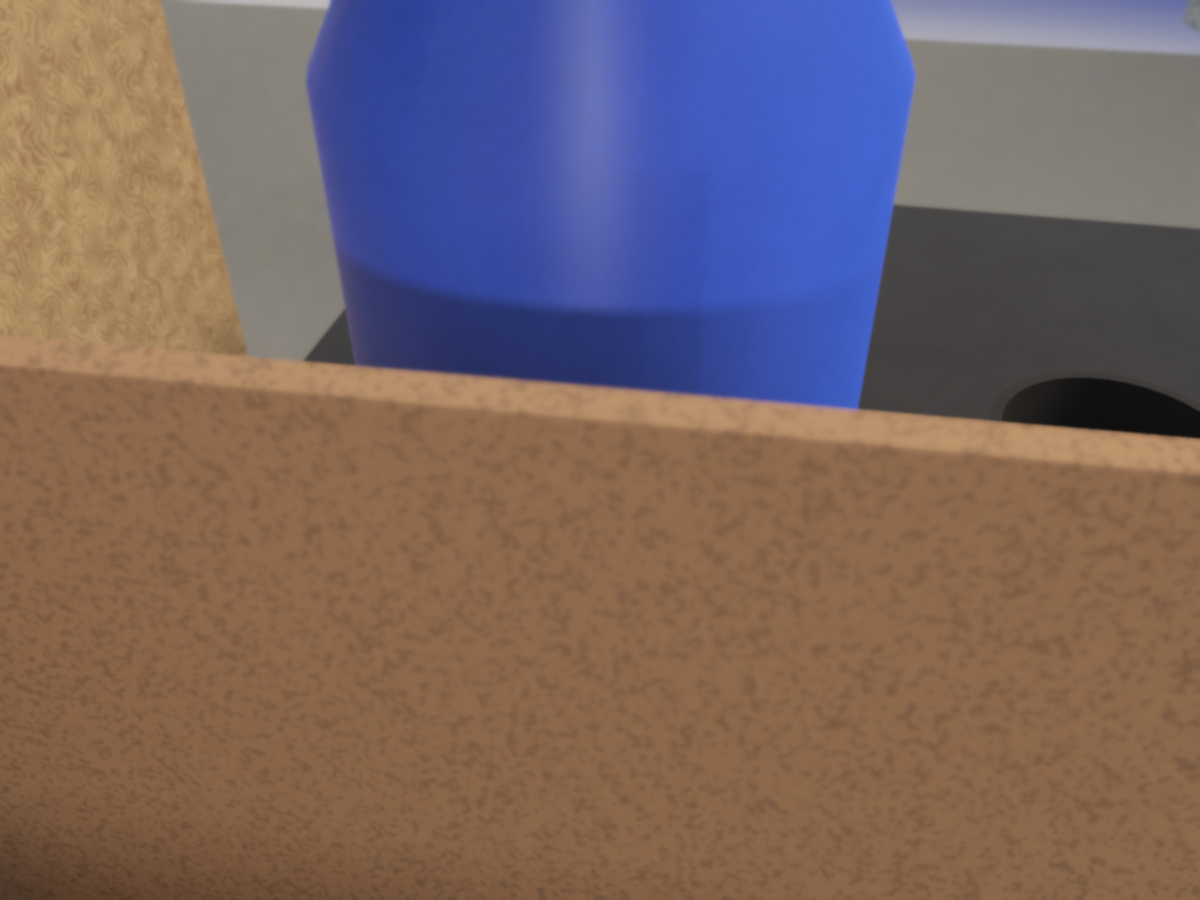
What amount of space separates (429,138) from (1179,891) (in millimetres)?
133

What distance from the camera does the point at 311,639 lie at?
13.2 centimetres

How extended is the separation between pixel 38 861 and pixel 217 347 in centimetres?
67.8

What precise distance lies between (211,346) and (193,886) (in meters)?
0.683

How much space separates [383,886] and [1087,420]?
0.238 meters

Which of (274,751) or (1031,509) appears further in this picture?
(274,751)

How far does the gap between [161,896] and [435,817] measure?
6.4 centimetres

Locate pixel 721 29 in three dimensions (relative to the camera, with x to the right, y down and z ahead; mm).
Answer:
(14, -48, 120)

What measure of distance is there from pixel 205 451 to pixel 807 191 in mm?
77

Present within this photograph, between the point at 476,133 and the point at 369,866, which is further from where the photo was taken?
the point at 369,866

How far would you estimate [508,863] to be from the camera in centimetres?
15.6

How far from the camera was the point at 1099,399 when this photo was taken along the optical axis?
0.302 meters

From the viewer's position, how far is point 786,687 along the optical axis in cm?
12.3

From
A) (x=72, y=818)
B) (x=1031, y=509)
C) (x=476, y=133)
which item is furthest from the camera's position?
(x=72, y=818)

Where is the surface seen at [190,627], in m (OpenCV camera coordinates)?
(-0.052, 0.023, 0.135)

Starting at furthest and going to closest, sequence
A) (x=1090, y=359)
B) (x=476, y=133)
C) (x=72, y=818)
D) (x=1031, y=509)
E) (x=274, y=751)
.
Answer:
1. (x=1090, y=359)
2. (x=72, y=818)
3. (x=274, y=751)
4. (x=476, y=133)
5. (x=1031, y=509)

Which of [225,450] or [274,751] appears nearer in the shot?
[225,450]

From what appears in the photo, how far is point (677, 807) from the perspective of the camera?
0.141 m

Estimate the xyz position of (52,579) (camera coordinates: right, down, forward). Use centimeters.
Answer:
(-6.9, 1.6, 13.3)

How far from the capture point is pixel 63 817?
17.0 cm

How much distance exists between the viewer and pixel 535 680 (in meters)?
0.130

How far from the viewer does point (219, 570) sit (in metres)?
0.127

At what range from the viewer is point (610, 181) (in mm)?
122
